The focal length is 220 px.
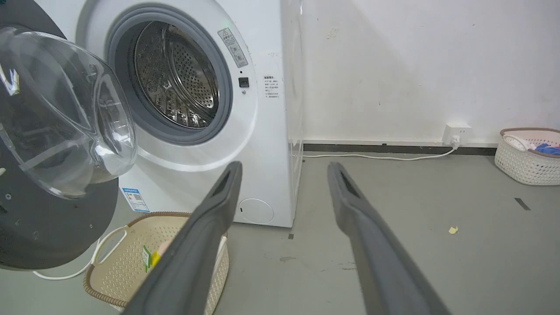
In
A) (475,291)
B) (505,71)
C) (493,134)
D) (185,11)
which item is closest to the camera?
(185,11)

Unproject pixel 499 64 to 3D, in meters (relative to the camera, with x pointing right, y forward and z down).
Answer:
(0.858, 0.784, -0.349)

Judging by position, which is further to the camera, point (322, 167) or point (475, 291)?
point (322, 167)

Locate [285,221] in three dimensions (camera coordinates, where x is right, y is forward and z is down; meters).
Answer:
(0.023, 0.670, 0.208)

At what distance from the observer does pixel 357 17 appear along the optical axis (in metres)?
0.804

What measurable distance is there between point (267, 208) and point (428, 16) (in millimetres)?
891

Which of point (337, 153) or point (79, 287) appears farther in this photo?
point (337, 153)

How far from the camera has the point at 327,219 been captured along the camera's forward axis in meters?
0.734

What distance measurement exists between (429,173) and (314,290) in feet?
2.334

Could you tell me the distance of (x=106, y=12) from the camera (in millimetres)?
466

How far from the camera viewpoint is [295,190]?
0.723 meters

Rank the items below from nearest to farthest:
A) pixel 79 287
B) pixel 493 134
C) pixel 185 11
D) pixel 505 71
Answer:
pixel 185 11 < pixel 79 287 < pixel 505 71 < pixel 493 134

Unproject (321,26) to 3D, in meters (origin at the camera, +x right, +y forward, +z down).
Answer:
(0.171, 0.843, -0.510)

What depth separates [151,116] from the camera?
62.2 cm

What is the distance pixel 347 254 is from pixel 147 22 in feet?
2.636

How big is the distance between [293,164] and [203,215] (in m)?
0.564

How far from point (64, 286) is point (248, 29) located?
855 mm

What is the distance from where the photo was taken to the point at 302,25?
85.3cm

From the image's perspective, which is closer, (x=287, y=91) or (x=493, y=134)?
(x=287, y=91)

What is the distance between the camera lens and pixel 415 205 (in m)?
0.754

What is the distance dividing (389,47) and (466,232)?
70.7 cm

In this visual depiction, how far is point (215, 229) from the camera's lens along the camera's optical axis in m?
0.079

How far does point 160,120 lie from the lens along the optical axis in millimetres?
636
